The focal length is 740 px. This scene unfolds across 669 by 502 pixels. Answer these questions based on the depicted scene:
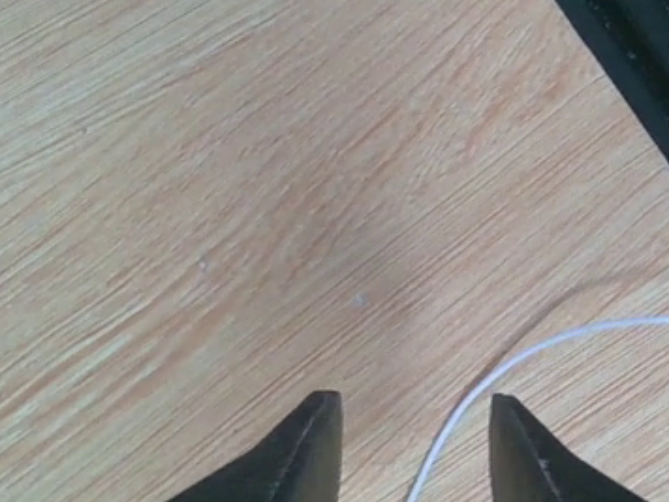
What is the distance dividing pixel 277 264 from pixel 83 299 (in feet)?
0.159

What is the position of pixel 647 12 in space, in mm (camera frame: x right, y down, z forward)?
(99, -75, 228)

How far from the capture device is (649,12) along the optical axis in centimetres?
22.9

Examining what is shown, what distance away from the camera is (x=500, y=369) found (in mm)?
185

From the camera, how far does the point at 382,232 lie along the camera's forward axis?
0.195m

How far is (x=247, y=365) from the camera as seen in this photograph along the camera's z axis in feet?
0.630

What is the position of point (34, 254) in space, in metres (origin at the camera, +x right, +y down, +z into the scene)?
(-0.074, 0.002, 0.195)

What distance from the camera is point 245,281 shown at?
194 mm

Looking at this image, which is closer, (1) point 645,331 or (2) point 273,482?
(2) point 273,482

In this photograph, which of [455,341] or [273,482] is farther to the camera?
[455,341]

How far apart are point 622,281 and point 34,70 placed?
0.528ft

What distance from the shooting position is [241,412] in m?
0.191

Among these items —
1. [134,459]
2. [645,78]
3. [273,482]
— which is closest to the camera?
[273,482]

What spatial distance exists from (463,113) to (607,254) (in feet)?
0.179

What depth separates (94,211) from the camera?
0.196 m

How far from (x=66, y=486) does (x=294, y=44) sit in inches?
4.96

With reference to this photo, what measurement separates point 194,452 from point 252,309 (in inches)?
1.54

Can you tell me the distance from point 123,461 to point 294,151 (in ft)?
0.295

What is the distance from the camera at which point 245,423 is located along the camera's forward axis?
191mm

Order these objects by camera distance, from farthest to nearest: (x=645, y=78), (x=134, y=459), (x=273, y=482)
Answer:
(x=645, y=78), (x=134, y=459), (x=273, y=482)

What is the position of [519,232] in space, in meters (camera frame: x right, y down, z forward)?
(0.050, -0.005, 0.195)

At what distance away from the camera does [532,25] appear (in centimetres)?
20.0
